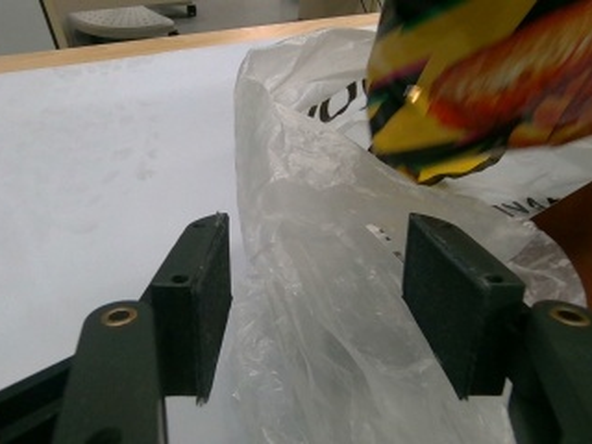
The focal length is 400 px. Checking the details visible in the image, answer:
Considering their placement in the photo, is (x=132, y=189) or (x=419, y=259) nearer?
(x=419, y=259)

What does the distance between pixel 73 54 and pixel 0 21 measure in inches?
38.70

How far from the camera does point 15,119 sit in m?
0.299

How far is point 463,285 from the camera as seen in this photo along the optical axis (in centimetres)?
7.7

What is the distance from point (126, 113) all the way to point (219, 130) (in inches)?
3.07

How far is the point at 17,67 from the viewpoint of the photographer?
378mm

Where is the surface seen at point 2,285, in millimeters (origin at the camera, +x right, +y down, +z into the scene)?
(-151, 33, 198)

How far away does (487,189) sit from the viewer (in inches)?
10.52

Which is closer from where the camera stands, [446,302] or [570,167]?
[446,302]

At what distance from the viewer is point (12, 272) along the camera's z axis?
0.669 ft

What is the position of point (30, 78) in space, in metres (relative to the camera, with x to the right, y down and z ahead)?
(-0.234, -0.126, 0.341)

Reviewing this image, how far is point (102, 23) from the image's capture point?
1604 millimetres

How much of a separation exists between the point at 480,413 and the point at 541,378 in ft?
0.360

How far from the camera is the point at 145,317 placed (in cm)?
6.5

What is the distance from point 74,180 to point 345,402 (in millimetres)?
218

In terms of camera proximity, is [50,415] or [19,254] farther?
[19,254]

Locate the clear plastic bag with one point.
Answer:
[320,185]

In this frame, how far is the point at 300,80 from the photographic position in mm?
186
